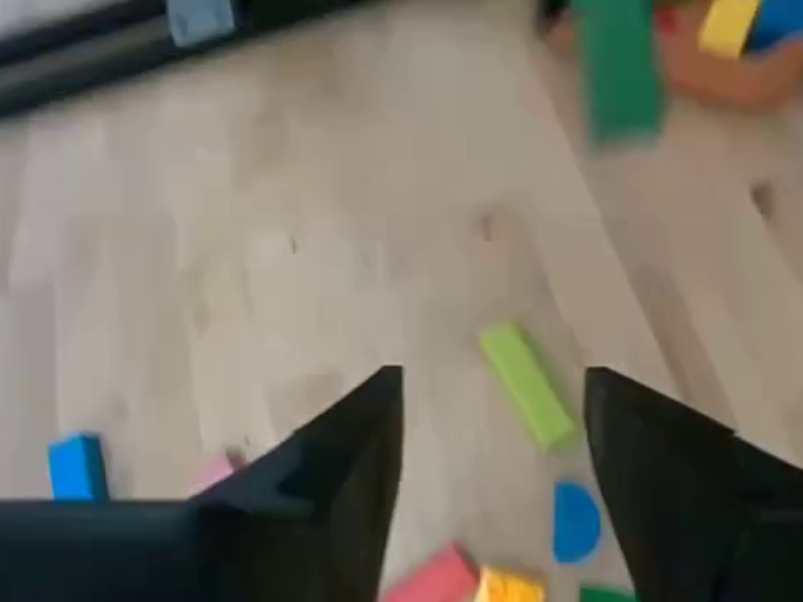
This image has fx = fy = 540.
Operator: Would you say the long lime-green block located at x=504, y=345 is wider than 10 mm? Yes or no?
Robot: yes
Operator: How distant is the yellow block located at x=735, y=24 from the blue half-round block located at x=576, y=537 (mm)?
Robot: Straight line: 349 mm.
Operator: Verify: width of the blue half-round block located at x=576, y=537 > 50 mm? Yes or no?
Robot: no
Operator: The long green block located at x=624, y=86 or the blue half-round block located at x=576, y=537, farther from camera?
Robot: The blue half-round block is further away.
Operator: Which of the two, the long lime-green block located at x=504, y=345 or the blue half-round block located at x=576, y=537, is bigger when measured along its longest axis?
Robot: That would be the long lime-green block.
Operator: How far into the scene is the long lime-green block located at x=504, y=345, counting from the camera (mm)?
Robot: Approximately 318 mm.
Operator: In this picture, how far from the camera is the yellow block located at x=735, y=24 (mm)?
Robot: Looks like 365 mm.
